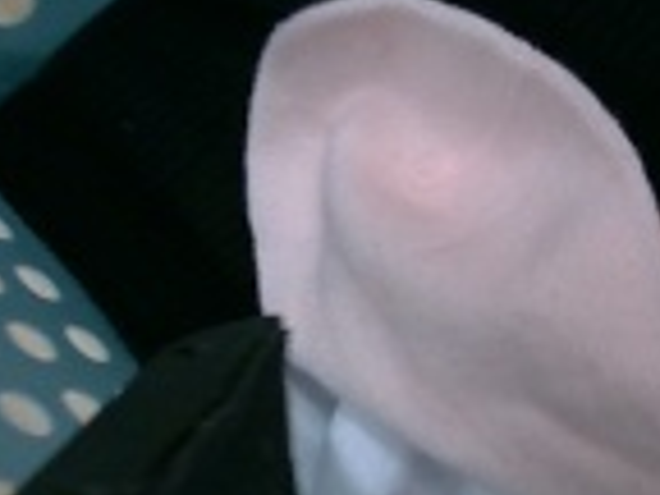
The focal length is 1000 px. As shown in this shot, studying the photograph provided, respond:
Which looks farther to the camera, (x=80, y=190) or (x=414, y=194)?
(x=80, y=190)

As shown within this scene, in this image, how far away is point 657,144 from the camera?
6.59 inches

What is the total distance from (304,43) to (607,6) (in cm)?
5.3

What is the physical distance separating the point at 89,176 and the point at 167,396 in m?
0.132

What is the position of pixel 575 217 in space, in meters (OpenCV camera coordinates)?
(0.033, -0.004, 0.133)

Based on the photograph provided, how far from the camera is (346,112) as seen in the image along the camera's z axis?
0.166 meters

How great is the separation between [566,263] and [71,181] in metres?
0.112

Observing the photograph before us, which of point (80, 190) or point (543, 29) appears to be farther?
point (80, 190)

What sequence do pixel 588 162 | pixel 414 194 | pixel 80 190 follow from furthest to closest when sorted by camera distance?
pixel 80 190, pixel 414 194, pixel 588 162

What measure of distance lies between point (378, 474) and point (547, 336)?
5.1cm

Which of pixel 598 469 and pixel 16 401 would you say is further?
pixel 16 401

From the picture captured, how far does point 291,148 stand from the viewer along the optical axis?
0.172 metres

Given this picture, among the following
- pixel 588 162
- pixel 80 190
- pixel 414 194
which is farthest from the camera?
pixel 80 190

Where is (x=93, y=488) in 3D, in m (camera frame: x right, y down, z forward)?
(-0.015, 0.016, 0.070)

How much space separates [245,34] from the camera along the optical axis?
20.1cm

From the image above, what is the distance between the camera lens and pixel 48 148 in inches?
8.32

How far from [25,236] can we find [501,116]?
103mm

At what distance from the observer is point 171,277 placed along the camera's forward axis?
20.1 centimetres

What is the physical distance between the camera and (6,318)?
177mm

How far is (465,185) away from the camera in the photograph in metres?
0.153

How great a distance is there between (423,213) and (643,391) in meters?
0.045

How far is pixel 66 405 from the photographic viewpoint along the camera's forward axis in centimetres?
16.7

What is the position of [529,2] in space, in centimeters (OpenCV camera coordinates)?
(3.5, -4.3, 17.4)
